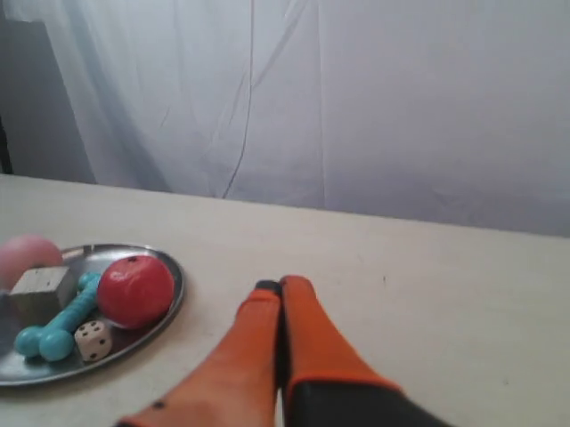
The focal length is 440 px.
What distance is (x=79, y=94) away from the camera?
1.083 metres

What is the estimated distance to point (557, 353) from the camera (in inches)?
16.81

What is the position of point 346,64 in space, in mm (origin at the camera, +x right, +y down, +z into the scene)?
(111, -230, 776)

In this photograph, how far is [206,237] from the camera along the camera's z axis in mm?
683

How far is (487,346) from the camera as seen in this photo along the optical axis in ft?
1.448

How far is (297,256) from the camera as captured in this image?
24.26 inches

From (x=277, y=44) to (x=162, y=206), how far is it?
365mm

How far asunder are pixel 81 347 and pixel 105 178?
79.0cm

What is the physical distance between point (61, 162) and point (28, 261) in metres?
0.763

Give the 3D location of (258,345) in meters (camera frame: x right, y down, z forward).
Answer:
(-0.005, 0.028, 0.082)

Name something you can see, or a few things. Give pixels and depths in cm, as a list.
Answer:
- plate (175, 306): 49.8 cm
- white curtain (355, 99): 79.2 cm

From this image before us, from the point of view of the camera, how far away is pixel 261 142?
906mm

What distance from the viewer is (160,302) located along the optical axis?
0.475m

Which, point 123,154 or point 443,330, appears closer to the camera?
point 443,330

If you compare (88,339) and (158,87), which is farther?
(158,87)

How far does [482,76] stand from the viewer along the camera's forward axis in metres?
0.696

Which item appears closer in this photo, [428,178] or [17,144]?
[428,178]

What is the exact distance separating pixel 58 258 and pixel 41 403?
0.671 feet
